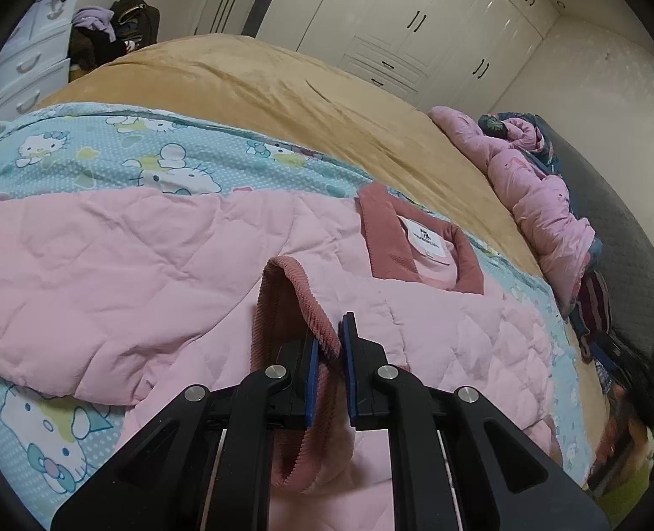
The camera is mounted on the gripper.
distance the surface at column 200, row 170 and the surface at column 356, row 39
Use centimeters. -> 225.2 cm.
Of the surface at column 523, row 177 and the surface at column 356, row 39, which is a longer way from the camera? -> The surface at column 356, row 39.
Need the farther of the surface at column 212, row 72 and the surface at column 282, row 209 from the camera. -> The surface at column 212, row 72.
